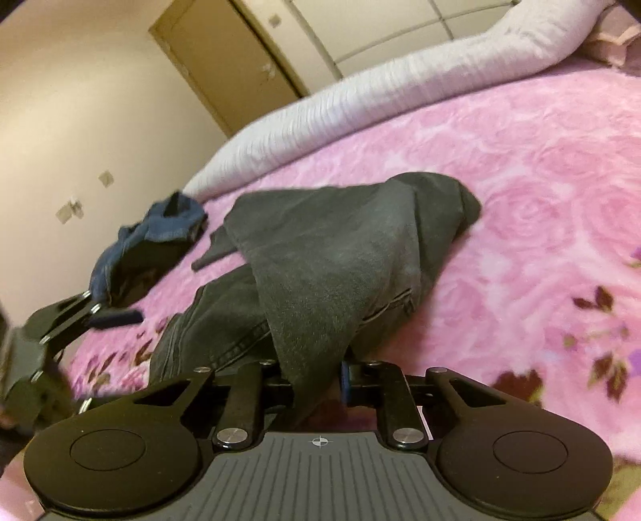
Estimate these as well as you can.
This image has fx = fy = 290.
Operator: The spot at [101, 234] farther than the pink rose-patterned fleece bedspread at [540, 180] by?
Robot: Approx. 113 cm.
Operator: How much more remote from the camera is the spot at [235, 122] than the spot at [143, 158]?
Robot: Approx. 44 cm.
Operator: Which is at less depth: the spot at [184, 196] or the spot at [367, 145]?
Robot: The spot at [367, 145].
Operator: Where along the depth axis is the spot at [267, 64], counting from the camera?
Robot: Approx. 165 cm.
Operator: Camera-to-spot at [206, 54] range?
Robot: Approx. 165 cm.
